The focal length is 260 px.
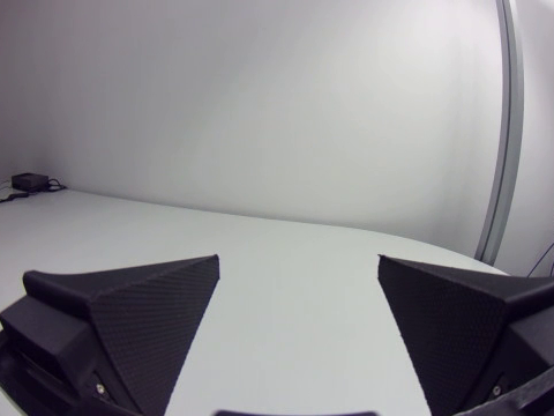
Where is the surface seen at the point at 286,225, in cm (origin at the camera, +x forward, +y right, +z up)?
(75.6, 2.8, -5.1)

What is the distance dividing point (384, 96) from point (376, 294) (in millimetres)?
571

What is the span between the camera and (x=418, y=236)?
80.0cm

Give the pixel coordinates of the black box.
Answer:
(30,182)

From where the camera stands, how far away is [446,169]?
0.727m

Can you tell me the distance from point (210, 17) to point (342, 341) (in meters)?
0.902

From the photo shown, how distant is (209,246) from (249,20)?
2.173ft

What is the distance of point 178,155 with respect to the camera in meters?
0.795

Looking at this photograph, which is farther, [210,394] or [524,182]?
[524,182]

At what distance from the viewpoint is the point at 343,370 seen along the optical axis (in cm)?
26.0

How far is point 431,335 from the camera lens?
6.5 cm

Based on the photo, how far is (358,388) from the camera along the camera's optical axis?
23.0 cm

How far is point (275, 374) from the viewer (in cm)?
25.3

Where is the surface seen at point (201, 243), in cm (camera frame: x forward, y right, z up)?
(58.5, -17.4, -8.1)

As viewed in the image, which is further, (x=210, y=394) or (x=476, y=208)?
(x=476, y=208)

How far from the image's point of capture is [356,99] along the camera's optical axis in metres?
0.700

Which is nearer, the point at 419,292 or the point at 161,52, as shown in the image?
the point at 419,292

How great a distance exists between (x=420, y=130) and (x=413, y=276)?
2.578 ft
